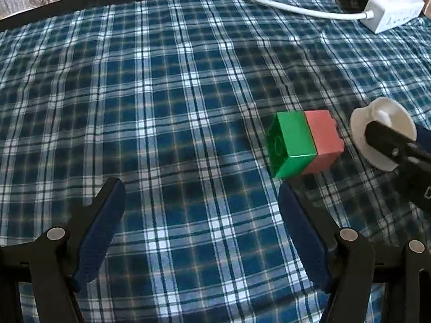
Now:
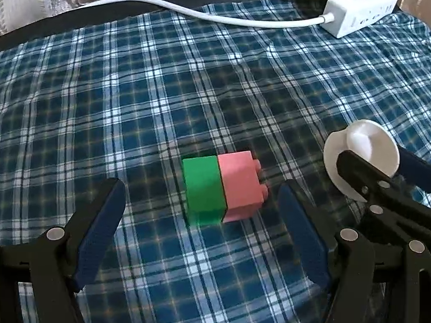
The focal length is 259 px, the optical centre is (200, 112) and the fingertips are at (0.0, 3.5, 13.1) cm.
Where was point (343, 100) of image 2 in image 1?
[383, 84]
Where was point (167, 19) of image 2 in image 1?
[228, 0]
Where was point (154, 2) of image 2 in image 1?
out of view
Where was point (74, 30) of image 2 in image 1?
[135, 2]
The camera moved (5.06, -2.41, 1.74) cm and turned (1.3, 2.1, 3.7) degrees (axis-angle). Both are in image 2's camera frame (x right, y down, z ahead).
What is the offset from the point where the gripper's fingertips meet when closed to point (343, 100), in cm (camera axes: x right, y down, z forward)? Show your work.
In image 1: (383, 84)
Lens distortion: too large to triangulate
Estimated depth ~ 20.6 cm
Right of the camera ~ 12.7 cm
Down from the camera ~ -1.1 cm
From the fingertips = (right, down, depth) - fingertips = (12.7, -1.1, 20.6) - (0.0, 3.5, 13.1) = (12.7, -4.6, 7.5) cm
Between the fingers? no
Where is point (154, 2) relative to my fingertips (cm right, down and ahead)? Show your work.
In image 1: out of view, so can't triangulate
Estimated depth ~ 28.0 cm
Right of the camera ~ -5.4 cm
Down from the camera ~ -12.9 cm
From the fingertips = (right, down, depth) - fingertips = (-5.4, -12.9, 28.0) - (0.0, 3.5, 13.1) = (-5.4, -16.4, 14.9) cm
Between the fingers? no
